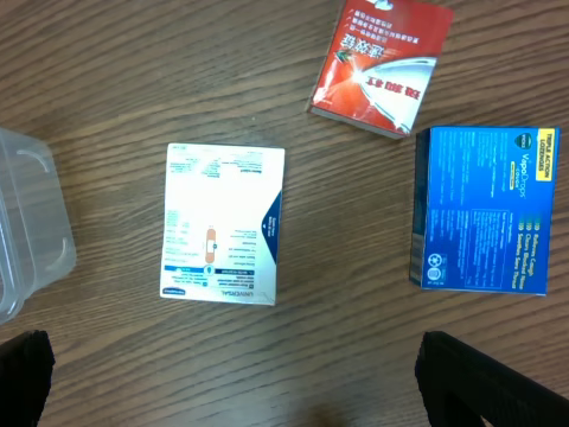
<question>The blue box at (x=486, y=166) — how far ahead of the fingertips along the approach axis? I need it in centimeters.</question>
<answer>roughly 17.5 centimeters</answer>
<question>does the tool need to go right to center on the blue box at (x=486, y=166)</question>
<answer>yep</answer>
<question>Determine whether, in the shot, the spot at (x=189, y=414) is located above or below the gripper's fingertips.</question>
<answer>below</answer>
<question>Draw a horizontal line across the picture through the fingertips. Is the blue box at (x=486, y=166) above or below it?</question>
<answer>above</answer>
